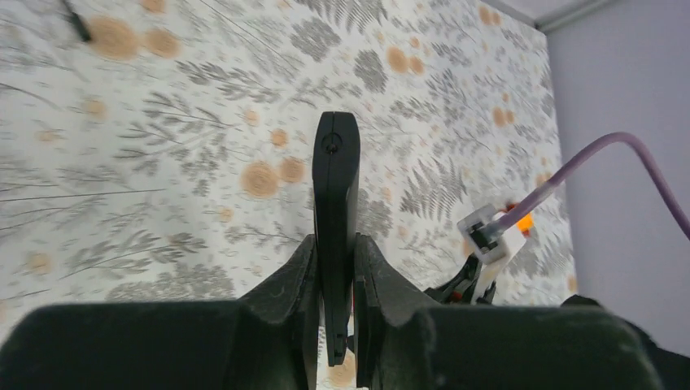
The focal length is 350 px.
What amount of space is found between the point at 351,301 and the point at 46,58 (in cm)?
32.5

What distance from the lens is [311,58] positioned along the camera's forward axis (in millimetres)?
429

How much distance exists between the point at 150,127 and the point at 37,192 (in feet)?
0.33

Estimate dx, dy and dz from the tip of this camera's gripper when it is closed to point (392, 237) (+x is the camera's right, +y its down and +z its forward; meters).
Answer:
(0.064, 0.034, 0.324)

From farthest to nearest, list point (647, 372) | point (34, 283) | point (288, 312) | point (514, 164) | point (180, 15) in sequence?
point (514, 164) → point (180, 15) → point (34, 283) → point (288, 312) → point (647, 372)

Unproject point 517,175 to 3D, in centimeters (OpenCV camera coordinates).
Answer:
(33.3, -4.6, 67.8)

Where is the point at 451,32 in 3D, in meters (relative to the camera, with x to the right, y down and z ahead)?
(0.183, -0.289, 0.605)

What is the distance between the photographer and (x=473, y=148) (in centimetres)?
60.3

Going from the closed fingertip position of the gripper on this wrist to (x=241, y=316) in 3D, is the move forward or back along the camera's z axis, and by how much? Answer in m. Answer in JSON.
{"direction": "back", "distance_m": 0.110}

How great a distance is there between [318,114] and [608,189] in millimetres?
681

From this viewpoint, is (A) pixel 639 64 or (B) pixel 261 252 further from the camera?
(A) pixel 639 64

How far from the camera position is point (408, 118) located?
518 millimetres

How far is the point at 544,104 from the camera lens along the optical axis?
0.78 meters

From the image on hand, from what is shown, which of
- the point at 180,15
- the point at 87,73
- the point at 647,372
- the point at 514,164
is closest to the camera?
the point at 647,372

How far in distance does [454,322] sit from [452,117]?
1.937ft

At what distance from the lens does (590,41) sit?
769 millimetres

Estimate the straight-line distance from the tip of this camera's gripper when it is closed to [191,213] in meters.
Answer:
0.23

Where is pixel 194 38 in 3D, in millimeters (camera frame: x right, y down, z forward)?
(-154, -162, 350)

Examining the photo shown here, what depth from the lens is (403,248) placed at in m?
0.48

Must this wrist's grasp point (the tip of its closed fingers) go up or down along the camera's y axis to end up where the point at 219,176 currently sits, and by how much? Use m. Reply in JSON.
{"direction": "up", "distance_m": 0.041}

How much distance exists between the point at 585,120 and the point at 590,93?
6.0 centimetres

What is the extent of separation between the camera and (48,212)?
0.27m

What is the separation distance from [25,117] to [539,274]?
2.577 ft

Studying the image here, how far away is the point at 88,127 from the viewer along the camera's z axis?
11.47 inches

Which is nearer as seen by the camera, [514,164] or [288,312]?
[288,312]

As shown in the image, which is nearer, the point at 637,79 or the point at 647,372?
the point at 647,372

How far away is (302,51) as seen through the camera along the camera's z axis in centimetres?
42.3
